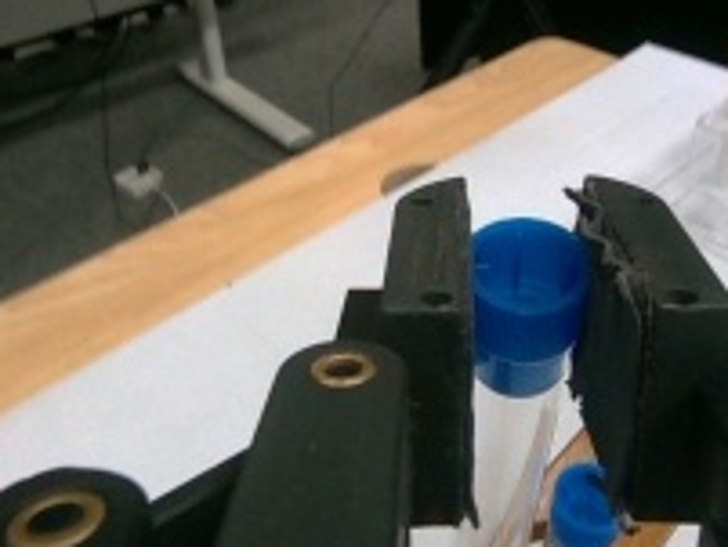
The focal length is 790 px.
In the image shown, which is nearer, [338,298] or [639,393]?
[639,393]

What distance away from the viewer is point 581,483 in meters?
0.168

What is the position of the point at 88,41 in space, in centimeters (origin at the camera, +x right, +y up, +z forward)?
(-72.8, 62.2, 213.9)

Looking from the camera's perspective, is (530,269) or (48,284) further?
(48,284)

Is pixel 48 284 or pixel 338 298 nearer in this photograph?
pixel 338 298

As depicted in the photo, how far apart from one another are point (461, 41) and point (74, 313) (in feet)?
4.139

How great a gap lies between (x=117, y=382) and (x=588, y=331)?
310 mm

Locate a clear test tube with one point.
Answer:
(523, 320)

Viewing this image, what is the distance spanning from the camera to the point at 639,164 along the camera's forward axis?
0.477 m

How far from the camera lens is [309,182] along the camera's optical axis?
1.695 ft

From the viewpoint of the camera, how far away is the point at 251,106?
1770 millimetres

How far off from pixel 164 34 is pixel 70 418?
200.8 cm

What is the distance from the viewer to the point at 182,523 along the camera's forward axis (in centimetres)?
6.6

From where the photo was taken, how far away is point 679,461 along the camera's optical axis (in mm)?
77

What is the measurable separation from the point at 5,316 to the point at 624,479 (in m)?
0.415

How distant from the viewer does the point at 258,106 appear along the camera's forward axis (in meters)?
1.769

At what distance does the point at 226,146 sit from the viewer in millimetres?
1711

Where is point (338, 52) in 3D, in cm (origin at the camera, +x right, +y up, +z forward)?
(-6.3, 58.2, 204.6)
